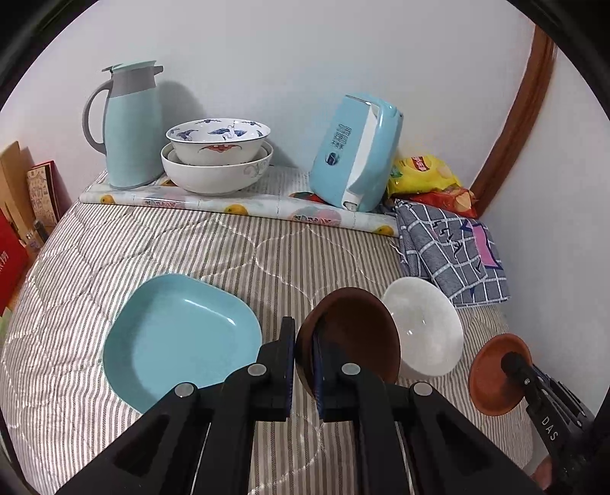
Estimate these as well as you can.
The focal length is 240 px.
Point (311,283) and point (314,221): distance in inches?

4.3 inches

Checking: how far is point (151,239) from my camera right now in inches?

11.2 inches

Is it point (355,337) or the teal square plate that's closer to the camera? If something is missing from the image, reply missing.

point (355,337)

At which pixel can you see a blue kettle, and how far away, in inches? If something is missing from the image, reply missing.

(357,152), 13.0 inches

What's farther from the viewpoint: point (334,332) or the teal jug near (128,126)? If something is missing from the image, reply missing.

the teal jug near (128,126)

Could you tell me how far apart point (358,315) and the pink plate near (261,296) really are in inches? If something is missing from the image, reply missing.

missing

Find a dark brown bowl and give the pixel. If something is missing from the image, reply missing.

(355,335)

